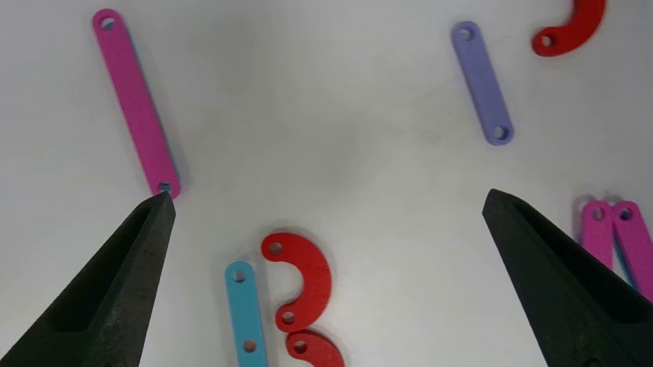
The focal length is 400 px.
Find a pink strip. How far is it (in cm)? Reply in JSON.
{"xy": [117, 48], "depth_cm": 26.4}
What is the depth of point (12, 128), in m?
0.28
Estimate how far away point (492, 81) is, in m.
0.27
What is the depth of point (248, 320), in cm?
27.6
